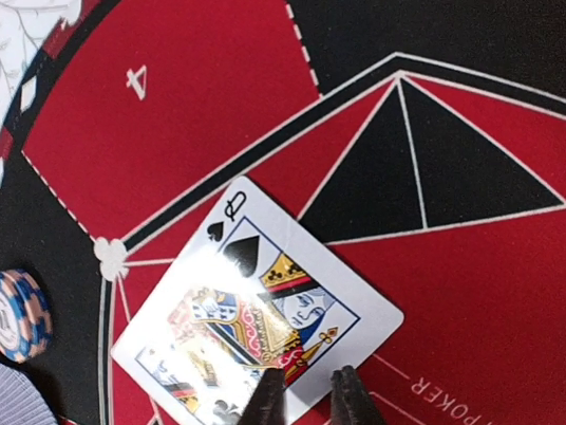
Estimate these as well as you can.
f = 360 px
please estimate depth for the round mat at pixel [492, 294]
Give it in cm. 8.5
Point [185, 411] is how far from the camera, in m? 0.113
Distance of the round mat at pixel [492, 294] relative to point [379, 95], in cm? 6.2
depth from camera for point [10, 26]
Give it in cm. 13.7
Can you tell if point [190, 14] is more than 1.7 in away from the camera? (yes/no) yes
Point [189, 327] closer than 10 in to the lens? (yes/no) yes
